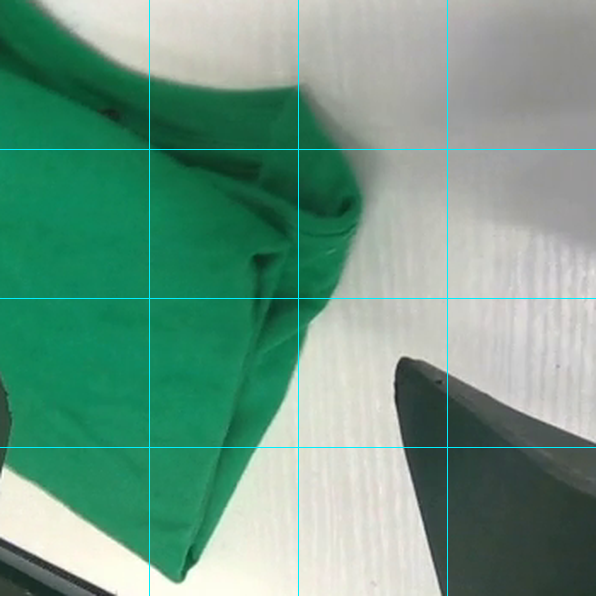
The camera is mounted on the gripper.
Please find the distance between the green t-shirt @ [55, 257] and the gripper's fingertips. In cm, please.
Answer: 14.2 centimetres
